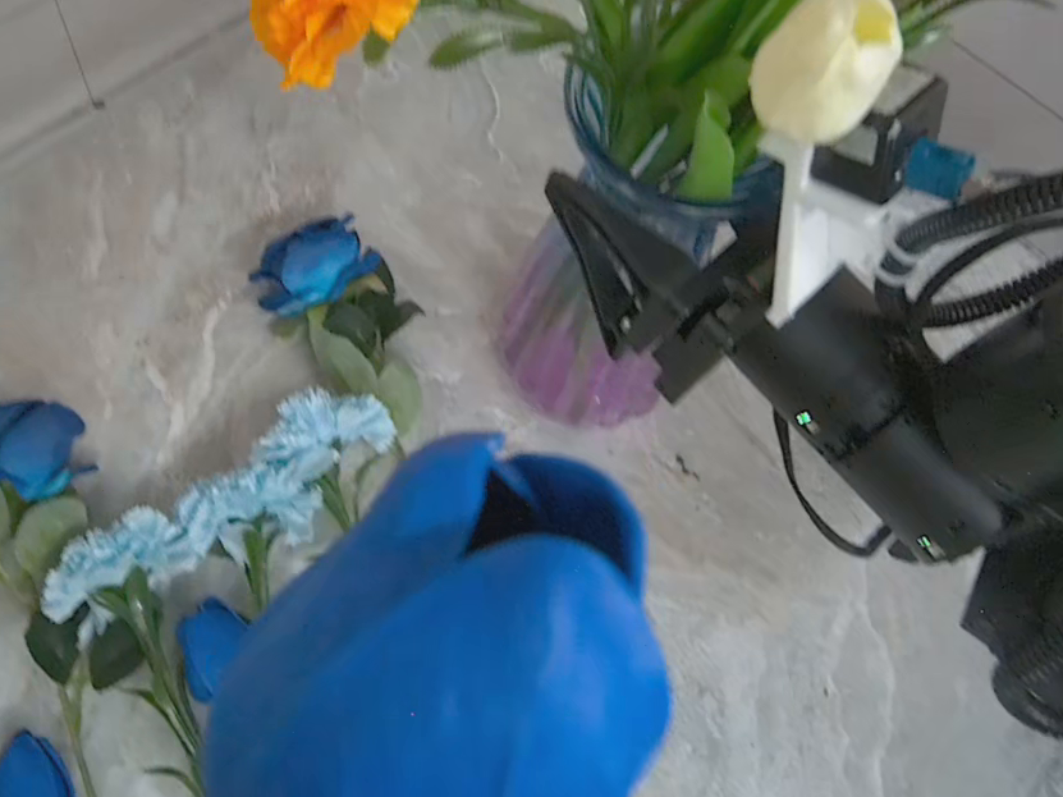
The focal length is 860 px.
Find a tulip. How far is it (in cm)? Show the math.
Location: (824, 67)
Opposite edges: (781, 22), (873, 102)
Size in pixels = √((873 - 781)² + (102 - 22)²) = 122 px
Physical size ≈ 3.1 cm
Distance = focal length · physical size / size in pixels = 860 · 3.1 / 122 = 21.9 cm
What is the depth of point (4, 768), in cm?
37.6
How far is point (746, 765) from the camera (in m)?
0.420
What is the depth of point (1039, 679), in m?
0.284
